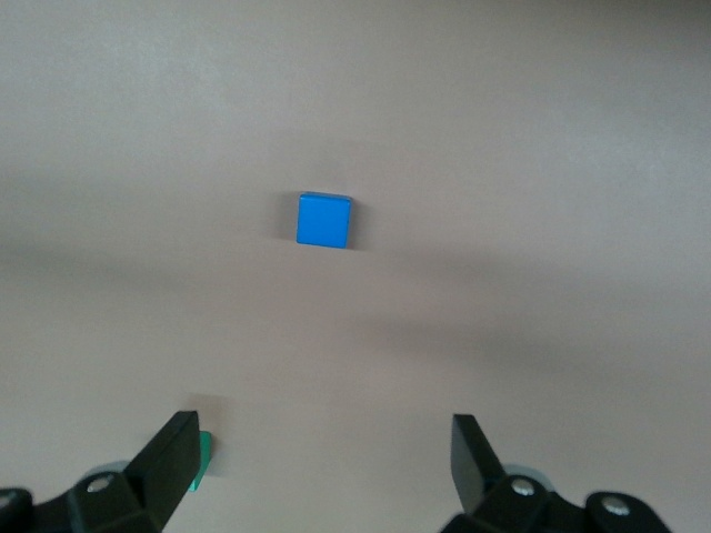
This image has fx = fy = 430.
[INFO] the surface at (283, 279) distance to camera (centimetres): 49.5
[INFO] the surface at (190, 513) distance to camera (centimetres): 57.8
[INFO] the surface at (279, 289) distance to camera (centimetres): 49.8
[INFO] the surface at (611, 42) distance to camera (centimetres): 43.5
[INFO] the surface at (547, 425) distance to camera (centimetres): 54.7
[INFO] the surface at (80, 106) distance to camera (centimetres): 44.5
